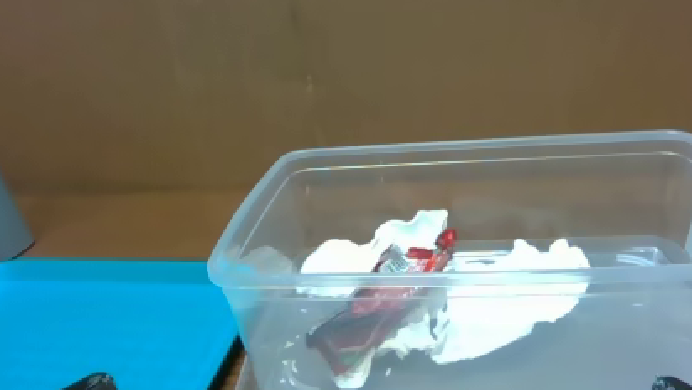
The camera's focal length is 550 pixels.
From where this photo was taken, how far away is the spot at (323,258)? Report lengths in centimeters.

About 43 cm.

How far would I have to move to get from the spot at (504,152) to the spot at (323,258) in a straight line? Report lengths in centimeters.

About 16 cm apart.

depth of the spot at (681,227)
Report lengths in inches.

Somewhere near 15 in.

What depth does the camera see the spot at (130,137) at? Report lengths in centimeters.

67 cm.

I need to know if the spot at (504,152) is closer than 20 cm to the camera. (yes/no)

no

